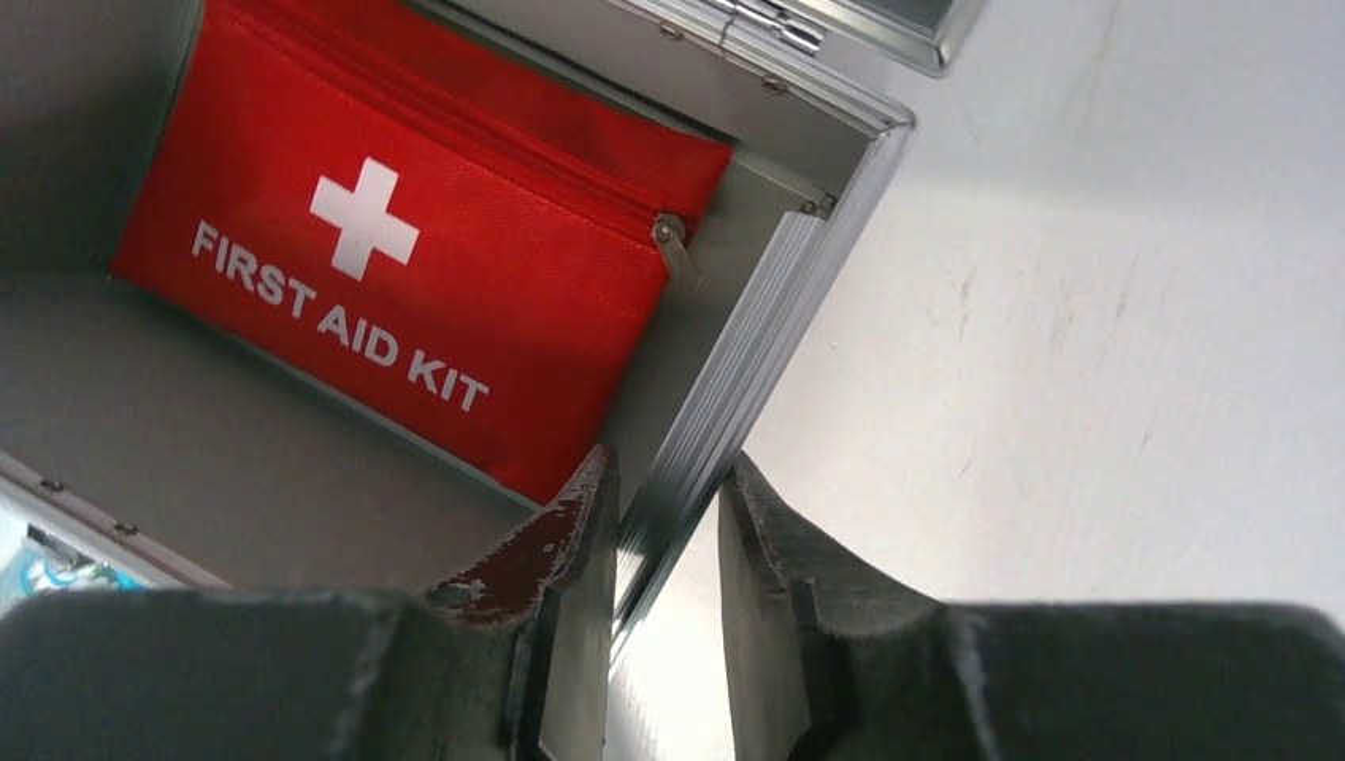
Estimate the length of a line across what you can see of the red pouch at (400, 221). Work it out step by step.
True size: about 16.3 cm
Endpoints: (171, 119), (643, 329)
Size in the image = sqrt((643 - 171)^2 + (329 - 119)^2) = 517 px
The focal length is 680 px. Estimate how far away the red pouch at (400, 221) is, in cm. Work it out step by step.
Distance from the camera = focal length * true size / size in the image = 680 * 16.3 / 517 = 21.4 cm
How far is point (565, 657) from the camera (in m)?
0.067
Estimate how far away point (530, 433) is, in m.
0.206
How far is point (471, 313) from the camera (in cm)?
20.3
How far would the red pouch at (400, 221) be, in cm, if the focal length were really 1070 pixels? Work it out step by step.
Distance from the camera = focal length * true size / size in the image = 1070 * 16.3 / 517 = 33.7 cm
